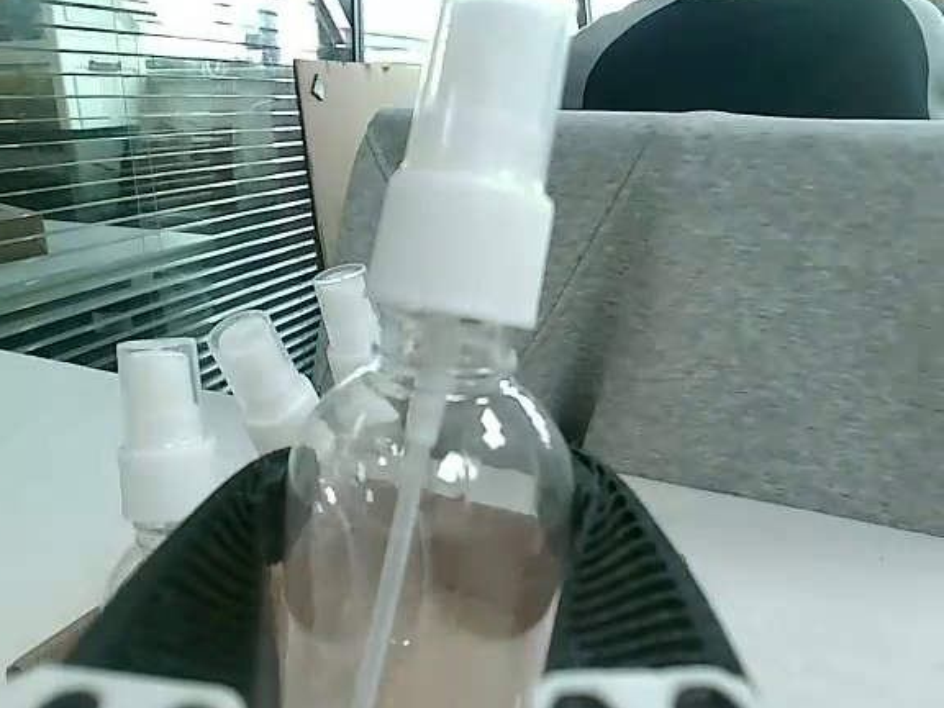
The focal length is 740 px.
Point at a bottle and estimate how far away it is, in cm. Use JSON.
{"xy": [166, 456], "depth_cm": 16.5}
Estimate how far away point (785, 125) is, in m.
0.306
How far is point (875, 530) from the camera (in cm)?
33.9
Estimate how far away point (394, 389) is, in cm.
10.7
